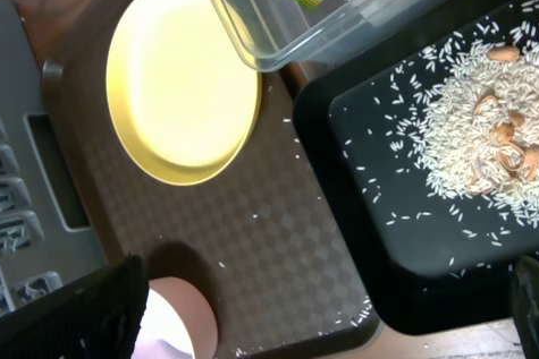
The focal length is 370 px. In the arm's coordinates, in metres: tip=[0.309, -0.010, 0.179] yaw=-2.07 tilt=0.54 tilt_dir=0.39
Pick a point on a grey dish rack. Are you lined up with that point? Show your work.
Grey dish rack: pixel (33, 249)
Where the gripper would land: (434, 179)
Gap right in the picture: about -0.387 m
Gap up in the picture: about -0.091 m
Picture right, in the arm's axes = (cos(yaw), sin(yaw)) = (cos(-2.07), sin(-2.07)) = (-0.479, -0.878)
Picture up, in the arm's axes = (-sin(yaw), cos(yaw)) = (0.878, -0.479)
Move = gap right * picture right + gap up * picture up = -0.387 * (-0.479, -0.878) + (-0.091) * (0.878, -0.479) = (0.105, 0.383) m
Goal = tip + move = (0.309, -0.010) + (0.105, 0.383) = (0.414, 0.373) m
Distance to move = sqrt(0.105^2 + 0.383^2) = 0.397 m
Lined up (within 0.02 m)? 0.397 >= 0.02, so no
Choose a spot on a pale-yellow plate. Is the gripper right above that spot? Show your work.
Pale-yellow plate: pixel (184, 88)
Where the gripper would land: (434, 179)
Gap right in the picture: about -0.233 m
Gap up in the picture: about 0.071 m
Picture right, in the arm's axes = (cos(yaw), sin(yaw)) = (cos(-2.07), sin(-2.07)) = (-0.479, -0.878)
Picture up, in the arm's axes = (-sin(yaw), cos(yaw)) = (0.878, -0.479)
Move = gap right * picture right + gap up * picture up = -0.233 * (-0.479, -0.878) + 0.071 * (0.878, -0.479) = (0.174, 0.171) m
Goal = tip + move = (0.309, -0.010) + (0.174, 0.171) = (0.483, 0.161) m
Distance to move = sqrt(0.174^2 + 0.171^2) = 0.244 m
Lined up (within 0.02 m)? 0.244 >= 0.02, so no
